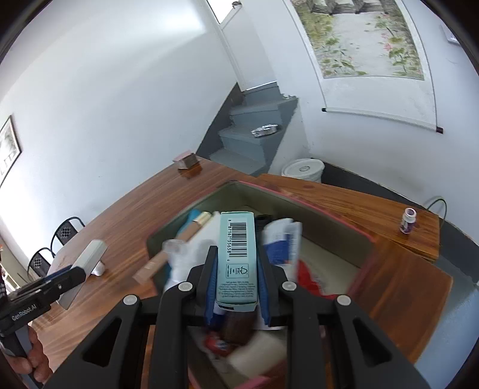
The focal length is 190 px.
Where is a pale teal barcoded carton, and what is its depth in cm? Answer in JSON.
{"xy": [236, 282], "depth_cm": 9.1}
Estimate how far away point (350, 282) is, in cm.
15.1
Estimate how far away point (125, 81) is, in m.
1.33
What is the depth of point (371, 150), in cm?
85.0
